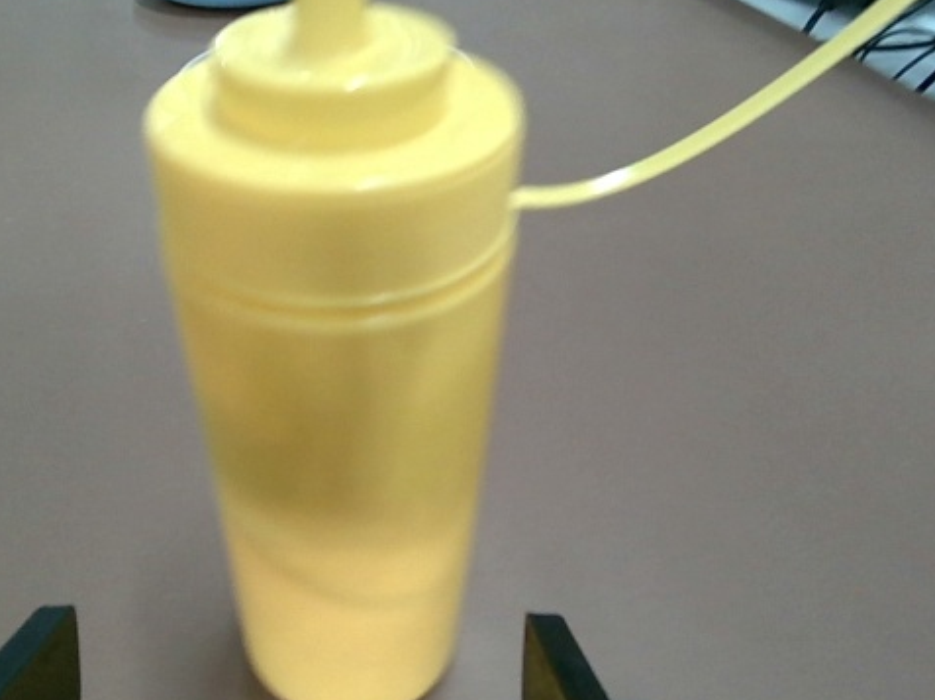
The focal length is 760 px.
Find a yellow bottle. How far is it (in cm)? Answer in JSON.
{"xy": [334, 153], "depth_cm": 10.5}
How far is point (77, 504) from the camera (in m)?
0.27
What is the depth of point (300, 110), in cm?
10.4
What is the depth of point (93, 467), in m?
0.28
